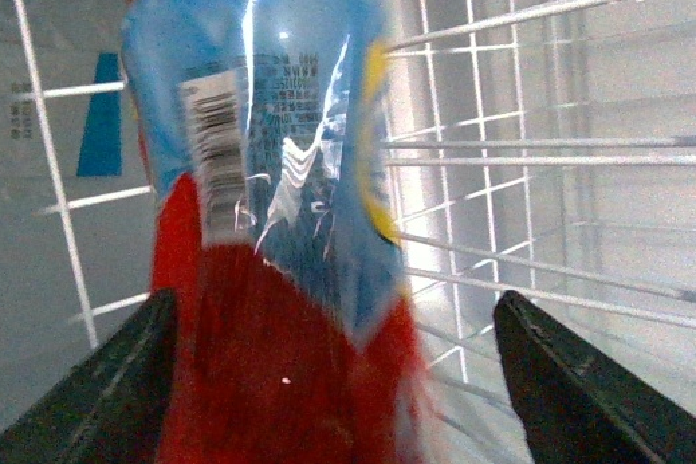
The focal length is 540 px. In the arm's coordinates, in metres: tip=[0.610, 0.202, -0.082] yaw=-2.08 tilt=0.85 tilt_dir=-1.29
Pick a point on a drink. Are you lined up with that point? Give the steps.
Drink: at (263, 223)
Spot straight below the gripper: (330, 308)
Gap right in the image ≈ -0.012 m
Gap up in the image ≈ 0.016 m
Image right, in the arm's axes = (cos(yaw), sin(yaw)) = (cos(-2.08), sin(-2.08)) = (-0.487, -0.873)
Image up, in the arm's axes = (-sin(yaw), cos(yaw)) = (0.873, -0.487)
Move = gap right * image right + gap up * image up = -0.012 * (-0.487, -0.873) + 0.016 * (0.873, -0.487) = (0.020, 0.003) m
Target = tip + move = (0.610, 0.202) + (0.020, 0.003) = (0.630, 0.205) m
Distance to move = sqrt(0.020^2 + 0.003^2) = 0.02022 m
Lined up (within 0.02 m)? 0.02022 >= 0.02, so no
